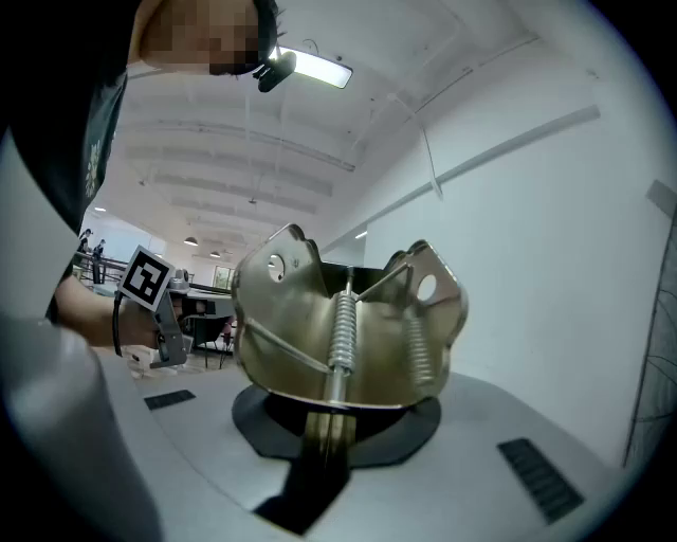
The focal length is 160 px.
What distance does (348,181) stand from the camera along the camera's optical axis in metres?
2.911

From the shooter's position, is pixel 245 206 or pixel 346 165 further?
pixel 245 206

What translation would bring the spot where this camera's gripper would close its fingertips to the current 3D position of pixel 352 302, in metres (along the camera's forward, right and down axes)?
(0.001, 0.016, -0.029)

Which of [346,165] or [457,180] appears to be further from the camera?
[346,165]

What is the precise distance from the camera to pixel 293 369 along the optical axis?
66mm

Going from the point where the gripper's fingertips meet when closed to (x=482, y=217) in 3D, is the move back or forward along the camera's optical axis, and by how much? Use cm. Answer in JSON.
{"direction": "forward", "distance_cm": 65.8}

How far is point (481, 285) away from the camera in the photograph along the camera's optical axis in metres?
0.726

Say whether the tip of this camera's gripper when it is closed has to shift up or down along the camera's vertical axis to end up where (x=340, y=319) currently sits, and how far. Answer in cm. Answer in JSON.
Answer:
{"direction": "up", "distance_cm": 2.0}

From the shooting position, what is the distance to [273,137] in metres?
2.056

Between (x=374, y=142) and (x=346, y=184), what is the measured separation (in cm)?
105.4

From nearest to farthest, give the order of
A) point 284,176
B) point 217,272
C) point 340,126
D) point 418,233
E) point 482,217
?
point 482,217, point 418,233, point 340,126, point 284,176, point 217,272

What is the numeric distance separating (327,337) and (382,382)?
0.042 m

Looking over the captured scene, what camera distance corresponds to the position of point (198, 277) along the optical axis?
5400mm

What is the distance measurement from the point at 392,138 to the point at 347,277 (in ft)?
8.066

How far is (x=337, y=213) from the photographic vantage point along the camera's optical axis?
312.2 cm

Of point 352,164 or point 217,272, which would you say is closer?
point 352,164

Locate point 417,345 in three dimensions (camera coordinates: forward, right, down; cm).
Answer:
(7.4, 4.0, 4.1)

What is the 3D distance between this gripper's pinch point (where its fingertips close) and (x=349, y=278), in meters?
0.049

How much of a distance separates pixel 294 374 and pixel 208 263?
794.3 cm

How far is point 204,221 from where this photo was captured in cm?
489.2

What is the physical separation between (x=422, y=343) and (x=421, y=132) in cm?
201.9

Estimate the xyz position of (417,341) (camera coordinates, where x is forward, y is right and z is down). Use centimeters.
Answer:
(7.5, 4.1, 3.9)

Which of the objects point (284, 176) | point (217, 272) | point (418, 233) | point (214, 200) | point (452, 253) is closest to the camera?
point (452, 253)

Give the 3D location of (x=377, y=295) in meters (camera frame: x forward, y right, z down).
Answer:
(0.108, 0.026, 0.020)

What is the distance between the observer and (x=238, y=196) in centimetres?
409.6

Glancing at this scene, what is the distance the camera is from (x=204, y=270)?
557.7 cm

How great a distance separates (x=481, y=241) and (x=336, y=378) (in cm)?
111.1
